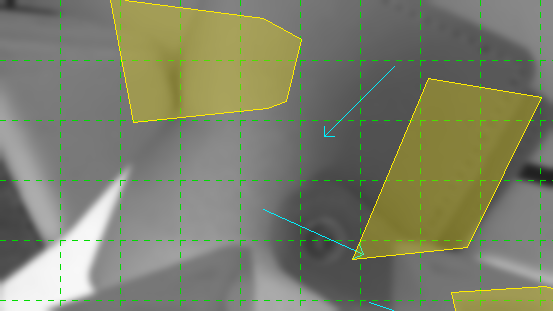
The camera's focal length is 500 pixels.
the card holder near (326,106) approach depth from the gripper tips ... 1in
